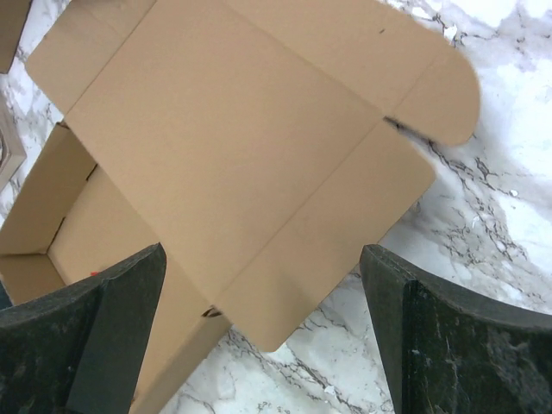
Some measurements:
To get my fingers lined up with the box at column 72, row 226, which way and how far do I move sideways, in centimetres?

Left 23.9 centimetres.

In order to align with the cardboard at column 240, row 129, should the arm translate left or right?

Left.

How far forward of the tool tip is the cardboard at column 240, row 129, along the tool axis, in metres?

~0.112 metres.

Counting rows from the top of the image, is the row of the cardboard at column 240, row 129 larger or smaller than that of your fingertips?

Smaller.

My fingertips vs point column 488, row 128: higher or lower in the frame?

Lower.

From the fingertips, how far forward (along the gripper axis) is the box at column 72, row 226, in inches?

~6.5 inches.

